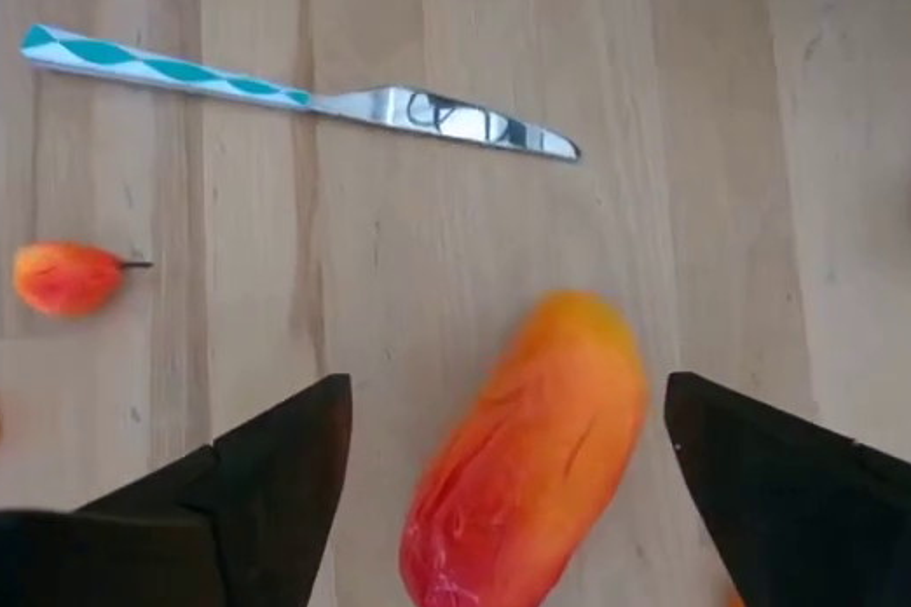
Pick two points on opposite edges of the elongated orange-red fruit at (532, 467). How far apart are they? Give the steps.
True span ≈ 5.2 cm
Endpoints: (459, 420), (603, 513)
Apparent span = √((603 − 459)² + (513 − 420)²) = 171 px
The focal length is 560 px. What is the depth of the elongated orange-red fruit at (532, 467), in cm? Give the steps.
Distance = focal length × true span / apparent span = 560 × 5.2 / 171 = 17.0 cm
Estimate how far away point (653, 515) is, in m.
0.21
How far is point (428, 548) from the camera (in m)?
0.17
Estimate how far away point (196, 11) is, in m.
0.24
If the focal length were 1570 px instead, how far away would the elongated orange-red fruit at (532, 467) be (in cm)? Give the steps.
Distance = focal length × true span / apparent span = 1570 × 5.2 / 171 = 47.7 cm
